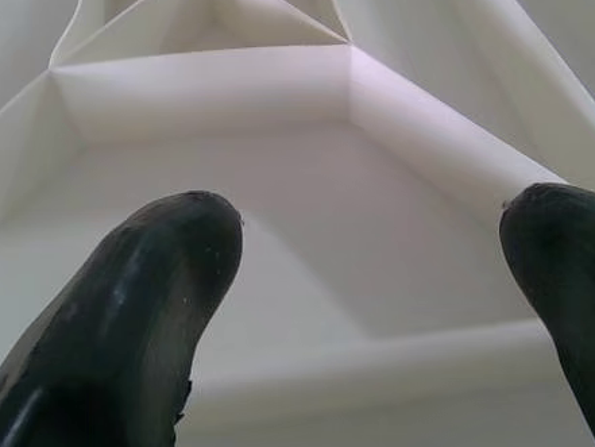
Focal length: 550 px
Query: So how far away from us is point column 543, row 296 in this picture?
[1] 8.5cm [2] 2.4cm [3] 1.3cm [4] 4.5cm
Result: 1
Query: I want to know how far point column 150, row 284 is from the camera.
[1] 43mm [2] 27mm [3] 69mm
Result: 3
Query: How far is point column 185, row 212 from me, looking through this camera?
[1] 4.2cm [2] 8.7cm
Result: 2
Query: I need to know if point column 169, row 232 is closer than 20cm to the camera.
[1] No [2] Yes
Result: 2
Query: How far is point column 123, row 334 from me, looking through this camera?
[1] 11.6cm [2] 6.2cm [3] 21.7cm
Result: 2
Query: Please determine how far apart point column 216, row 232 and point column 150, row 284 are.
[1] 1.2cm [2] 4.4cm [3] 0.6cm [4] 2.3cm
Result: 4
